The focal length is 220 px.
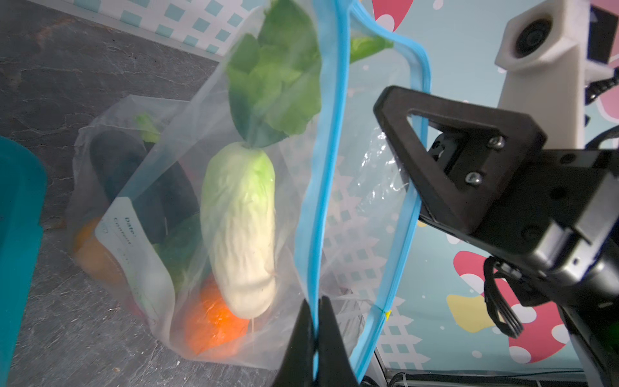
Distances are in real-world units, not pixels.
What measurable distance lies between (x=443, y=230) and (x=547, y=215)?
5.0 centimetres

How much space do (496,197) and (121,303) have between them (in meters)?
0.376

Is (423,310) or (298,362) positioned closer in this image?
(298,362)

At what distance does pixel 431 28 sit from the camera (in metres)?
0.463

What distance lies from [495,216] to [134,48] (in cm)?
54.5

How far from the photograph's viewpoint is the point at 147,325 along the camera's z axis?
27.0cm

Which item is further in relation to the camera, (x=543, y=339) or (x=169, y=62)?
(x=543, y=339)

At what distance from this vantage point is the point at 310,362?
0.214 feet

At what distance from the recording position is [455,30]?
0.447 m

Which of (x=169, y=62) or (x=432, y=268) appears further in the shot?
(x=432, y=268)

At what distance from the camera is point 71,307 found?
8.96 inches

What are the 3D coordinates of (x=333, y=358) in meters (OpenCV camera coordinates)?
(0.006, 0.047, 0.063)

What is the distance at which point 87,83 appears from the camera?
0.306 metres

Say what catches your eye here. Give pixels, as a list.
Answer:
- white-green cabbage (239, 227)
- zipper (329, 168)

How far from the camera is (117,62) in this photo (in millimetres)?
348

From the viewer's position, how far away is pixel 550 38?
123 mm

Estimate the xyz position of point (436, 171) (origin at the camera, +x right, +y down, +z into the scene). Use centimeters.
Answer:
(6.5, -0.8, 11.5)
